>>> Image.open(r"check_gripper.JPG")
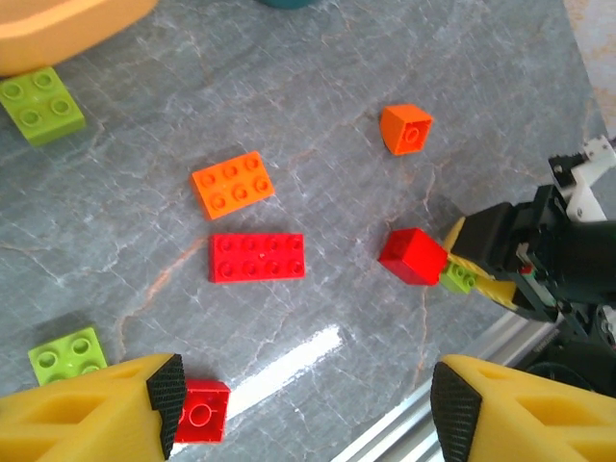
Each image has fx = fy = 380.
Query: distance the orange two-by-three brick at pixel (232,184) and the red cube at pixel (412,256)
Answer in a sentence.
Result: Taking depth into account, the orange two-by-three brick at pixel (232,184) and the red cube at pixel (412,256) are 0.148 metres apart.
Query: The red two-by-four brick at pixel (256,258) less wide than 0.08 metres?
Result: Yes.
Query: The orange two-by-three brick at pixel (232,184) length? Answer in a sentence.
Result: End to end, the orange two-by-three brick at pixel (232,184) spans about 0.050 metres.
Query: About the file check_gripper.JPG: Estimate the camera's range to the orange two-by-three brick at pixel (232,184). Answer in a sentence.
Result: From where the picture was taken, the orange two-by-three brick at pixel (232,184) is about 0.249 metres away.
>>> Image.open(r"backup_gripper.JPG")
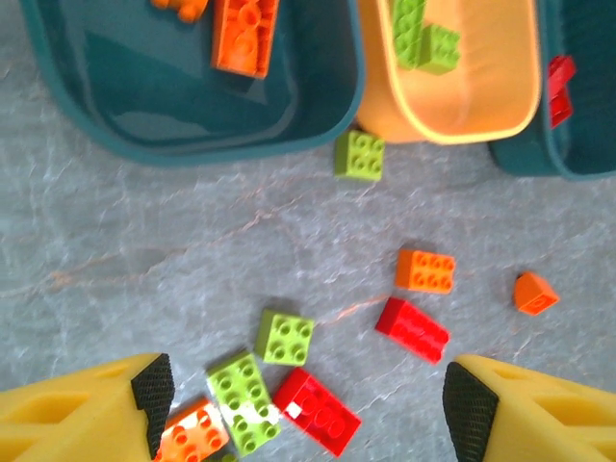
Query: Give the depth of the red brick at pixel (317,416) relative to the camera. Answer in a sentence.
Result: The camera sees the red brick at pixel (317,416) at a depth of 0.267 metres.
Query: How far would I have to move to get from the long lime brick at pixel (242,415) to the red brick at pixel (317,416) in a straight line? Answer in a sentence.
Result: The segment joining the long lime brick at pixel (242,415) and the red brick at pixel (317,416) has a length of 0.055 metres.
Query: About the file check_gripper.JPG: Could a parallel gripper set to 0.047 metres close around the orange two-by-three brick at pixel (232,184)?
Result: Yes.
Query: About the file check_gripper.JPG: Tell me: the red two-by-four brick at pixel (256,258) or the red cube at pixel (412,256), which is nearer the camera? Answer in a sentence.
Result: Of the red two-by-four brick at pixel (256,258) and the red cube at pixel (412,256), nearest the camera position is the red two-by-four brick.
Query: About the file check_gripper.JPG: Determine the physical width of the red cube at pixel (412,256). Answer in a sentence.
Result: The red cube at pixel (412,256) measures 0.050 metres across.
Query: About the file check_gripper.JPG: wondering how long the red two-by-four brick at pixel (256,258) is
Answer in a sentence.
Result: The maximum extent of the red two-by-four brick at pixel (256,258) is roughly 0.066 metres.
